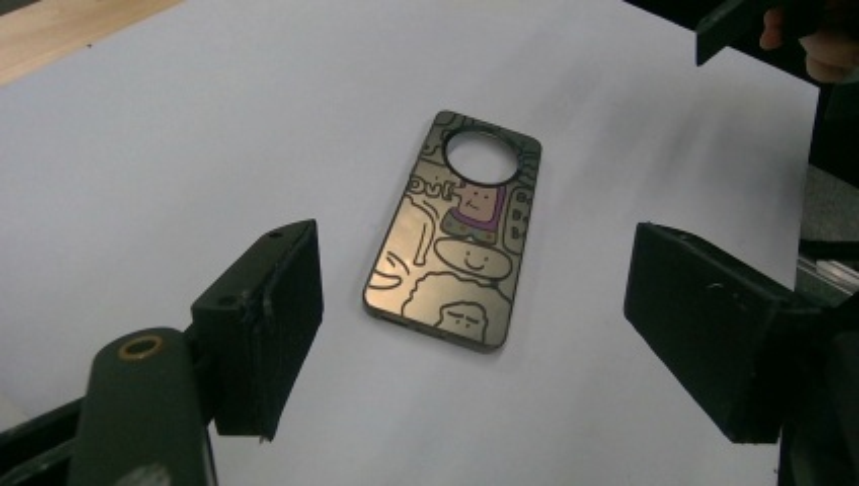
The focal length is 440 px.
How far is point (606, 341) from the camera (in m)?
0.250
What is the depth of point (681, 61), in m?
0.418
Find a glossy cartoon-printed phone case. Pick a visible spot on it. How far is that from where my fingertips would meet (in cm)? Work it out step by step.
Where the fingertips would meet: at (468, 251), depth ≈ 11.2 cm
Glossy cartoon-printed phone case: at (440, 288), depth ≈ 23.8 cm
Forward = object depth - fingertip depth = 23.8 - 11.2 = 12.6 cm
Right of the fingertips ≈ -0.4 cm
Down from the fingertips ≈ 2.2 cm
Total distance = √(forward² + right² + down²) = √(12.6² + (-0.4)² + 2.2²) = 12.8 cm
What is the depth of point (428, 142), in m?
0.296
